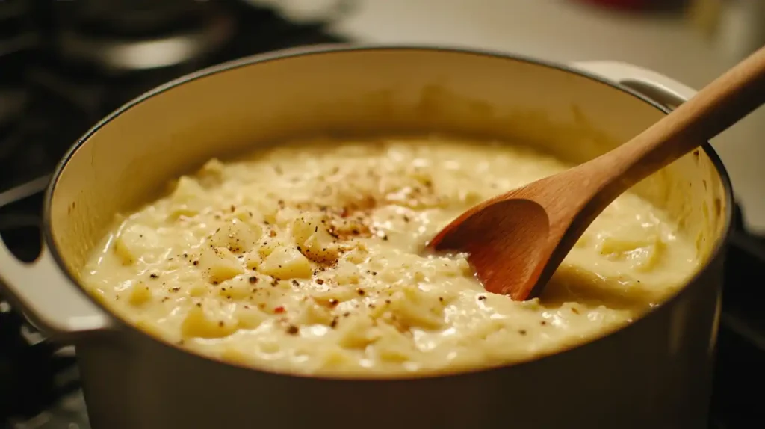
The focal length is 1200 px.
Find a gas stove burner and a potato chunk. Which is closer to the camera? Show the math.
Gas stove burner: at (144, 44), depth ~ 65.1 cm
Potato chunk: at (286, 264), depth ~ 46.4 cm
Comparison: 46.4 < 65.1
Answer: potato chunk
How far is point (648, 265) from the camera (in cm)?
47.3
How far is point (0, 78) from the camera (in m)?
0.632
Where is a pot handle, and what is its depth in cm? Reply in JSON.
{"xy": [639, 81], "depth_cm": 49.4}
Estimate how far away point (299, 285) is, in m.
0.459
